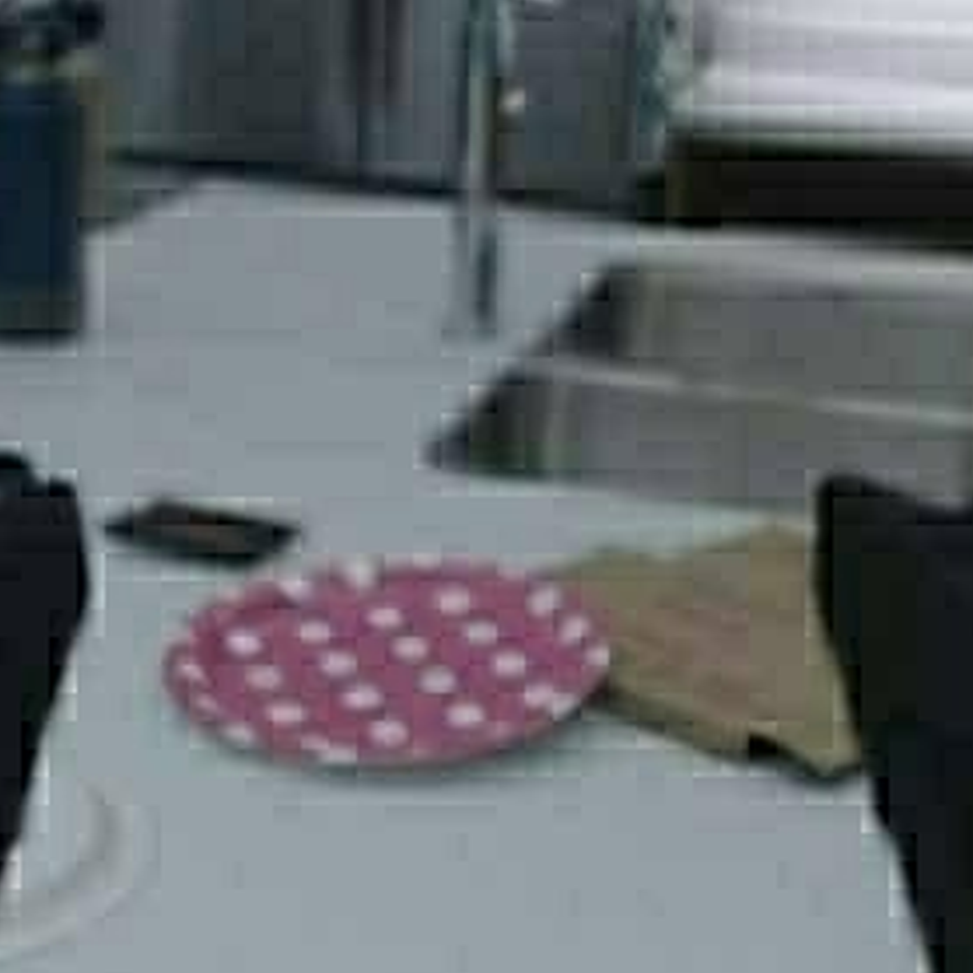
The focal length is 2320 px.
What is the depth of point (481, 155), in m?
1.738
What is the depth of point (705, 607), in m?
1.205
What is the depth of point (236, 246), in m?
2.103
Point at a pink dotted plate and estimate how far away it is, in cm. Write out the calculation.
Pixel: (383, 666)
Opposite edges: (165, 671), (606, 658)
Size in pixels = √((606 − 165)² + (671 − 658)²) = 441 px
Physical size ≈ 20.6 cm
Distance = focal length × physical size / size in pixels = 2320 × 20.6 / 441 = 108.4 cm
